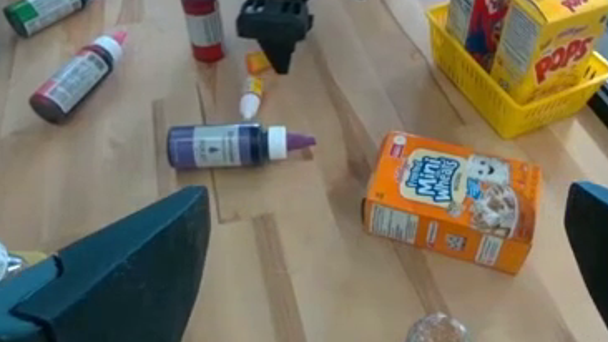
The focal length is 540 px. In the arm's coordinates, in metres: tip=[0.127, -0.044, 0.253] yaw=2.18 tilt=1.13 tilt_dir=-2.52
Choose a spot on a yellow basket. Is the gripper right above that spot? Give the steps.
Yellow basket: at (514, 118)
Going straight down, the gripper lands: below the image
Error right in the image: about 0.126 m
Error up in the image: about 0.259 m
Image right, in the arm's axes = (cos(yaw), sin(yaw)) = (cos(2.18), sin(2.18)) = (-0.572, 0.820)
Image up, in the arm's axes = (-sin(yaw), cos(yaw)) = (-0.820, -0.572)
Move = error right * image right + error up * image up = 0.126 * (-0.572, 0.820) + 0.259 * (-0.820, -0.572) = (-0.284, -0.045) m
Goal = tip + move = (0.127, -0.044) + (-0.284, -0.045) = (-0.157, -0.089) m
Distance to move = sqrt((-0.284)^2 + (-0.045)^2) = 0.288 m
Lined up (within 0.02 m)? 0.288 >= 0.02, so no
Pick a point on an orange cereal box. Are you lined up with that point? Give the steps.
Orange cereal box: at (451, 200)
Going straight down, the gripper lands: below the image
Error right in the image: about 0.059 m
Error up in the image: about 0.166 m
Image right, in the arm's axes = (cos(yaw), sin(yaw)) = (cos(2.18), sin(2.18)) = (-0.572, 0.820)
Image up, in the arm's axes = (-sin(yaw), cos(yaw)) = (-0.820, -0.572)
Move = error right * image right + error up * image up = 0.059 * (-0.572, 0.820) + 0.166 * (-0.820, -0.572) = (-0.170, -0.047) m
Goal = tip + move = (0.127, -0.044) + (-0.170, -0.047) = (-0.043, -0.091) m
Distance to move = sqrt((-0.170)^2 + (-0.047)^2) = 0.176 m
Lined up (within 0.02 m)? 0.176 >= 0.02, so no
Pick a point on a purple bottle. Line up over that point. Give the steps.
Purple bottle: at (208, 146)
Going straight down, the gripper lands: below the image
Error right in the image: about -0.128 m
Error up in the image: about 0.222 m
Image right, in the arm's axes = (cos(yaw), sin(yaw)) = (cos(2.18), sin(2.18)) = (-0.572, 0.820)
Image up, in the arm's axes = (-sin(yaw), cos(yaw)) = (-0.820, -0.572)
Move = error right * image right + error up * image up = -0.128 * (-0.572, 0.820) + 0.222 * (-0.820, -0.572) = (-0.109, -0.232) m
Goal = tip + move = (0.127, -0.044) + (-0.109, -0.232) = (0.018, -0.276) m
Distance to move = sqrt((-0.109)^2 + (-0.232)^2) = 0.256 m
Lined up before moving (within 0.02 m)? 0.256 >= 0.02, so no
